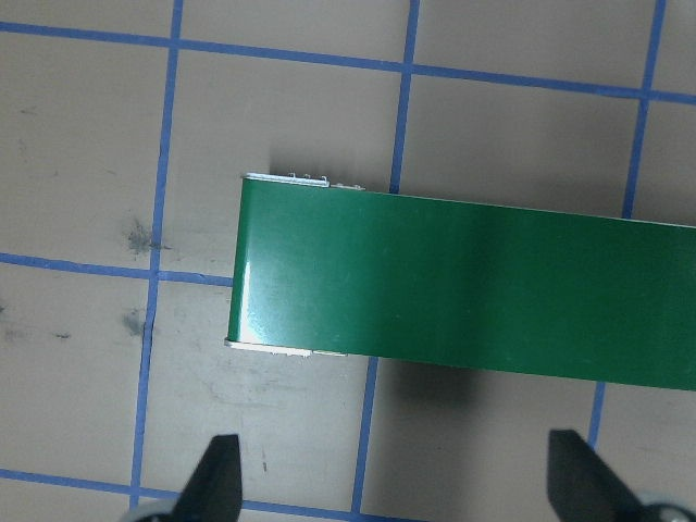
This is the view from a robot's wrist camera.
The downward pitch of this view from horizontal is 86 deg.
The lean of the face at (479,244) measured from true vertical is 89 deg.
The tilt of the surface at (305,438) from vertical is 90 deg.
